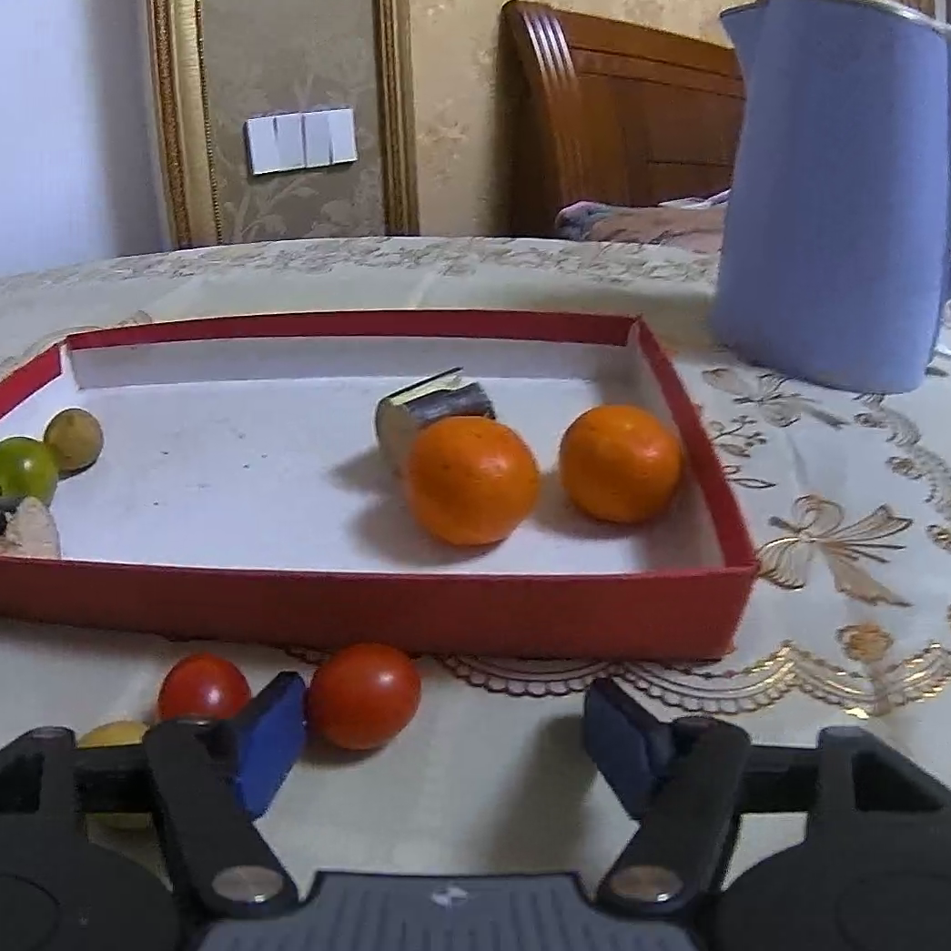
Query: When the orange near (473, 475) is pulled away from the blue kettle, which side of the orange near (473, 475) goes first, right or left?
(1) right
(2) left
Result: (2)
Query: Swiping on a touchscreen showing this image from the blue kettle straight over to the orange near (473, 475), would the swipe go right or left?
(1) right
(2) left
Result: (2)
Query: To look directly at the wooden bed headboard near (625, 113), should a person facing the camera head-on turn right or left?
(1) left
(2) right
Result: (1)
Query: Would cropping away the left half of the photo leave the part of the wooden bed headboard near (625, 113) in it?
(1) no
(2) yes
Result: (2)
